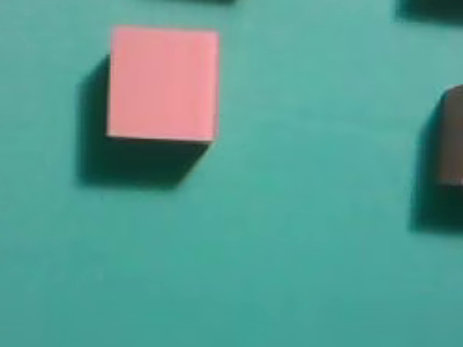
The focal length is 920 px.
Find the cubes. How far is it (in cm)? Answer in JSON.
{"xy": [162, 83], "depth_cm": 25.2}
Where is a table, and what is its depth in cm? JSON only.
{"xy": [242, 323], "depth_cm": 28.4}
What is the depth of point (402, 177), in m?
0.286
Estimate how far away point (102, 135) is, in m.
0.280
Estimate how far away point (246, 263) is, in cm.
28.4
